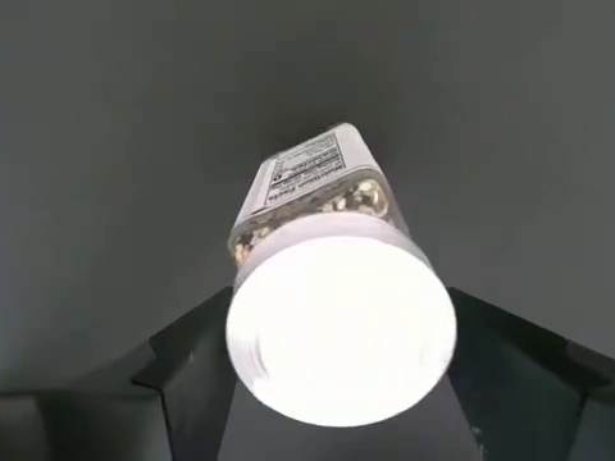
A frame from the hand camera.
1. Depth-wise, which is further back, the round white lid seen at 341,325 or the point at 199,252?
The point at 199,252.
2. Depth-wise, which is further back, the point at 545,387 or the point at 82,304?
The point at 82,304.
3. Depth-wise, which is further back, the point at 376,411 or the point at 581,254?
The point at 581,254.
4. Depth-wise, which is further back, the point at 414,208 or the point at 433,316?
The point at 414,208.
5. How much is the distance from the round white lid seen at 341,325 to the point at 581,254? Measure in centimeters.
About 16.3 cm.
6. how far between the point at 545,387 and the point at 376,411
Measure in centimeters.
About 3.4 cm.
